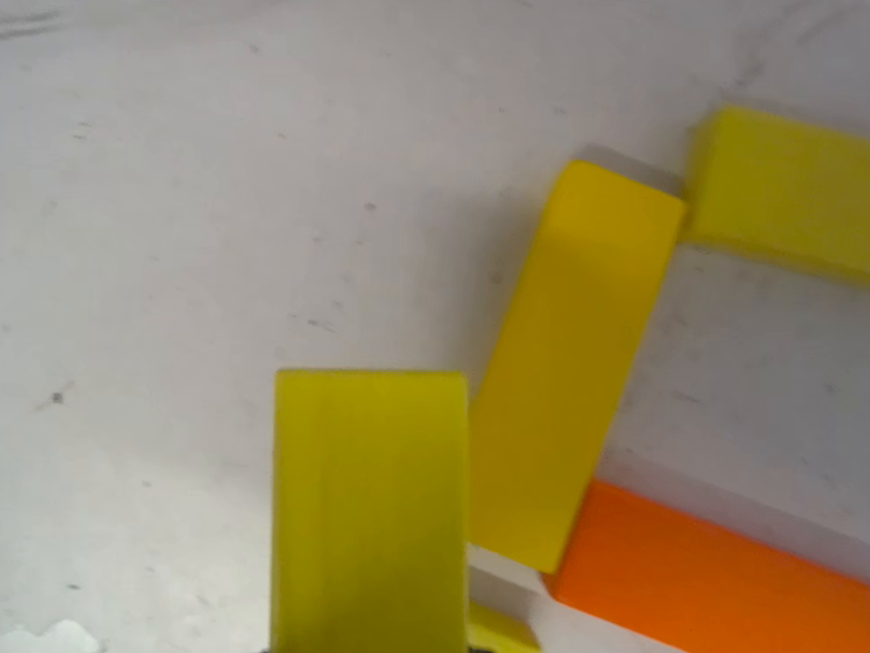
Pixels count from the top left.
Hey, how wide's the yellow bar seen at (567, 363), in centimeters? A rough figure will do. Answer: 3 cm
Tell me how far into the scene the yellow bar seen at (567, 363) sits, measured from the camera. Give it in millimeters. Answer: 143 mm
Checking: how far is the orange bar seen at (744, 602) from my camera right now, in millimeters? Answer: 143 mm
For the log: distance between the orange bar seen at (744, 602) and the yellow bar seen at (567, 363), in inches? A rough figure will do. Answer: 3 in
